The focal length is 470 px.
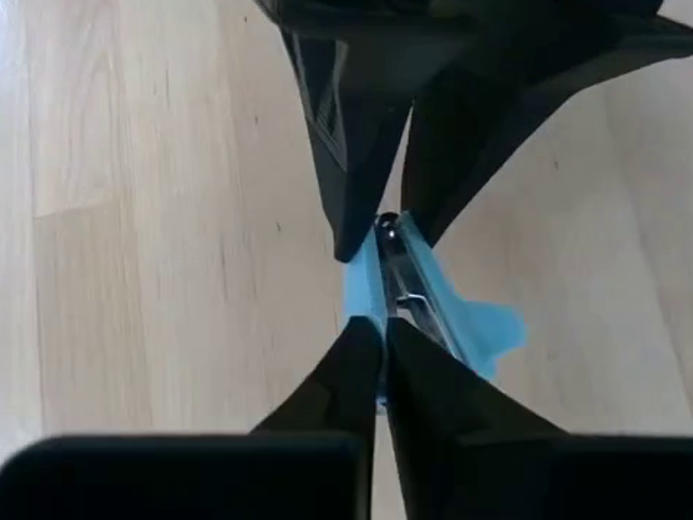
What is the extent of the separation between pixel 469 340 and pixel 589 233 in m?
0.08

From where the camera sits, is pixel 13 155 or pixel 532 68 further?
pixel 13 155

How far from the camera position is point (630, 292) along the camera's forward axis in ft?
0.53

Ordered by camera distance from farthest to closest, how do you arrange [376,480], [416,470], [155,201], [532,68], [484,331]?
[155,201] → [376,480] → [484,331] → [532,68] → [416,470]

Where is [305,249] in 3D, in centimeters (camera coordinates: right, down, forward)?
(-1.6, -0.4, 17.8)

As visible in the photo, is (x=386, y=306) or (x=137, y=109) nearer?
(x=386, y=306)

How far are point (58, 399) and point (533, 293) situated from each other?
18.5 centimetres

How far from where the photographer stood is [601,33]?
0.09 m

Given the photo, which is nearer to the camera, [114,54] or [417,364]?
[417,364]

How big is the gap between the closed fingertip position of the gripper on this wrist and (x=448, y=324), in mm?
21

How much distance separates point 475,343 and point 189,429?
4.44 inches

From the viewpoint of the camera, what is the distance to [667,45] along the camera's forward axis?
0.09m

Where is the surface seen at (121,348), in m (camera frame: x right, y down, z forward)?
(-0.088, 0.035, 0.181)

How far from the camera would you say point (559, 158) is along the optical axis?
0.17 meters

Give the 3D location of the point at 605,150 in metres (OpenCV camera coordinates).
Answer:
(0.094, -0.039, 0.170)

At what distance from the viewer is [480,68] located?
0.11 metres

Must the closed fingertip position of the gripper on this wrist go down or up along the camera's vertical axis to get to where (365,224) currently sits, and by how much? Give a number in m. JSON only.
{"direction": "up", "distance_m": 0.027}

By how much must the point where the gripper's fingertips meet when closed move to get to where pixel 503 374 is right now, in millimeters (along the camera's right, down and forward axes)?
(46, 21, 53)

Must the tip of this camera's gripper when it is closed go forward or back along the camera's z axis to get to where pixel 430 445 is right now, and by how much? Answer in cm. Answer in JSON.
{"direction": "back", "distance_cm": 4.0}

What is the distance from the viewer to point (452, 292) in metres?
0.13

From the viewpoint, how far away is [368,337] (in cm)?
9.4

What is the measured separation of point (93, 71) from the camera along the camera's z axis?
0.668 feet

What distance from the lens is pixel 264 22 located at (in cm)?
19.6

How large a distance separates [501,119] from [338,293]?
0.291 ft

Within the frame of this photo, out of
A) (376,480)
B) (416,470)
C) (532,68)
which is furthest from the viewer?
(376,480)

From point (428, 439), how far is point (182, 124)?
16.9cm

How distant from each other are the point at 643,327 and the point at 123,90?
0.731 feet
